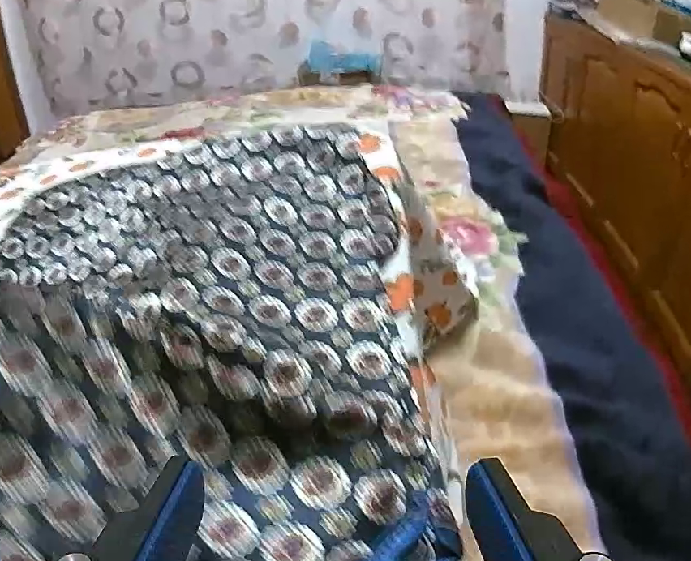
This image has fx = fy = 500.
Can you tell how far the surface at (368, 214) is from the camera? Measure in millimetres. It's about 254 mm away.
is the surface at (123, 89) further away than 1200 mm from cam Yes.
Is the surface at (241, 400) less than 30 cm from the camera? Yes.
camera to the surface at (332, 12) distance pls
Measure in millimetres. That's 1952 mm.
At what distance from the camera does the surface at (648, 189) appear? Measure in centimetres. Approximately 132.4 cm.
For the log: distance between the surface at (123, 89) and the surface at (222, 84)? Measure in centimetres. Looks like 47.4 cm.
